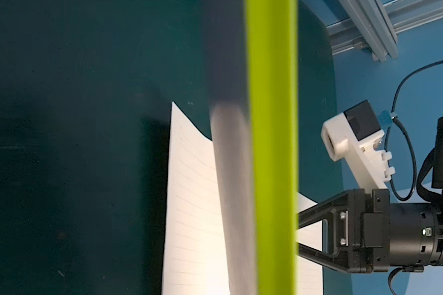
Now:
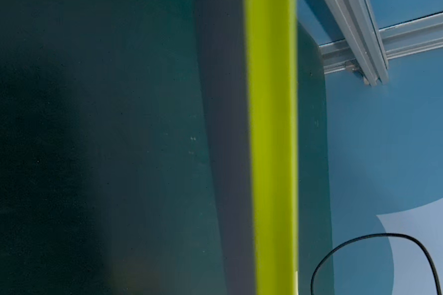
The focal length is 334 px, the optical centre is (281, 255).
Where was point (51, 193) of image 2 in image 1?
[57, 136]
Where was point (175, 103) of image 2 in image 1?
[171, 69]
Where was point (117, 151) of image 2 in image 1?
[116, 107]
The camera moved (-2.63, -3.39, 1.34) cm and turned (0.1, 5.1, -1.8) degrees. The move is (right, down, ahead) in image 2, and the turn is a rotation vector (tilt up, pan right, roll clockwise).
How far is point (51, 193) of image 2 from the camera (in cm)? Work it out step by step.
Same point in image 1: (57, 136)
Lens distortion: small, but non-square pixels can throw off triangulation
Depth by eye ≈ 14.2 cm
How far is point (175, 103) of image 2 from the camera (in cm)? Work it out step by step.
Same point in image 1: (171, 69)
Lens distortion: small, but non-square pixels can throw off triangulation
Depth by eye ≈ 21.2 cm
